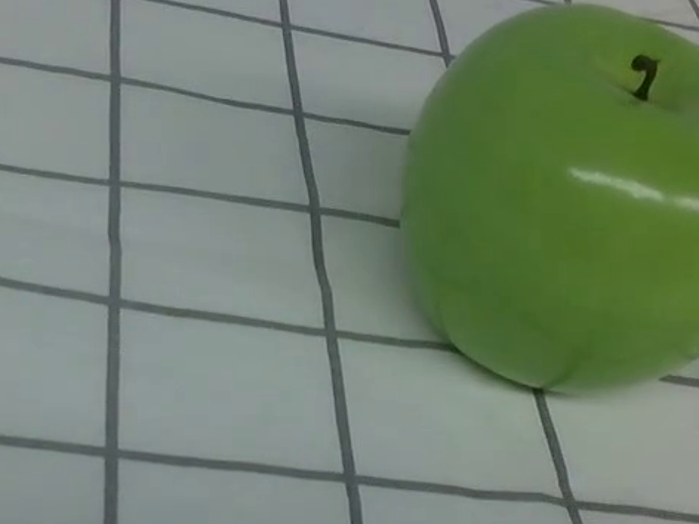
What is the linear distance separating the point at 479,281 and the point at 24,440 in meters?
0.092

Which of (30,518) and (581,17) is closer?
(30,518)

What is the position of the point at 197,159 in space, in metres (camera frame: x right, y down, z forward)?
(-0.035, -0.024, 0.306)

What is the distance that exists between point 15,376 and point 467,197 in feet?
0.299

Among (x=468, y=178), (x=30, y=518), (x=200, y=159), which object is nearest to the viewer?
(x=30, y=518)

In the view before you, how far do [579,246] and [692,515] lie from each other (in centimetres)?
6.7

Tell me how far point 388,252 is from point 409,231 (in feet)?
0.102

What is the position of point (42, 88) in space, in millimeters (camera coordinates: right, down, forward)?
(-71, -40, 306)

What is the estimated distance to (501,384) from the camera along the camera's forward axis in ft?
0.938

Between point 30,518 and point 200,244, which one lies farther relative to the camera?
point 200,244

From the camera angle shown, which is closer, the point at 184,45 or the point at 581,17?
the point at 581,17

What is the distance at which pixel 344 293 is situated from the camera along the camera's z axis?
11.41 inches

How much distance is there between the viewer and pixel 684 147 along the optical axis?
0.256 meters

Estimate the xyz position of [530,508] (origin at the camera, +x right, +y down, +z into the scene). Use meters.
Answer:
(0.035, 0.048, 0.263)

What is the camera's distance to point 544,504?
0.265 m

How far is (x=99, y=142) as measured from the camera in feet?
0.981

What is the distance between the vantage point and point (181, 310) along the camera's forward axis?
0.884 feet

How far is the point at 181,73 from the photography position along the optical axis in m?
0.328

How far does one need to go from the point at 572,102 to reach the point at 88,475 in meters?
0.111

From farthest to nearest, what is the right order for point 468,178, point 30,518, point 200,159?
point 200,159 → point 468,178 → point 30,518

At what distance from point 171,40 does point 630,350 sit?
0.142m

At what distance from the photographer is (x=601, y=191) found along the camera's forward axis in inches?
9.80

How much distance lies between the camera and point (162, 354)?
0.259 metres
